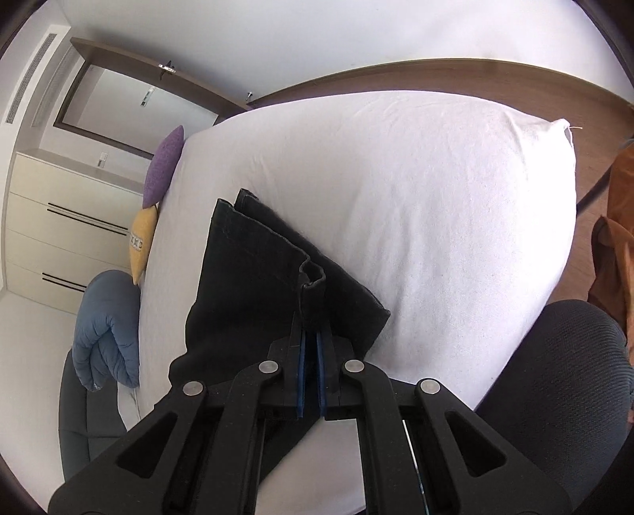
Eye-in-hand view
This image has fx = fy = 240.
Kindly provide the distance between pixel 178,135 and pixel 108,308. In inches, please. No need to be exact. Don't use digits.
Thirty-eight inches

How much is the distance from pixel 135,273 to pixel 126,283 in inches? No need to be exact. Don't use digits.
Eleven inches

What's the camera depth reading for pixel 102,226 in inches? No need to be exact. Don't use digits.
Seventy-five inches

Farther one, pixel 108,308 or pixel 279,78?
Pixel 279,78

How much distance separates the camera from pixel 172,159 in inches? No need to be exact. Don't use digits.
Forty-one inches

Pick the farther one: pixel 178,135 or pixel 126,283.
Pixel 126,283

